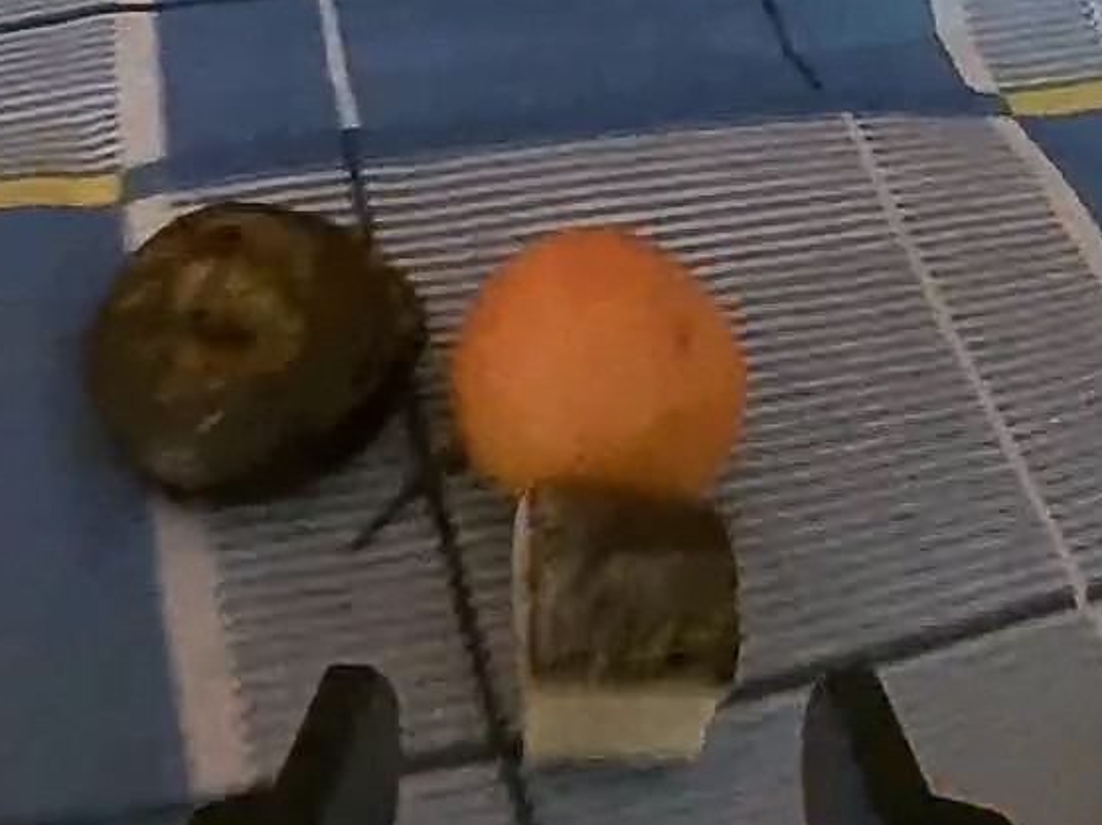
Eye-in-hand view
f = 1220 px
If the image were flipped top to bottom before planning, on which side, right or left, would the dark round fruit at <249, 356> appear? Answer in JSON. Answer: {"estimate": "left"}
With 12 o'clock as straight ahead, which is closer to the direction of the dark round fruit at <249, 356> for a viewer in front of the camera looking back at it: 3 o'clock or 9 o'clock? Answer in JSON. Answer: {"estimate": "3 o'clock"}
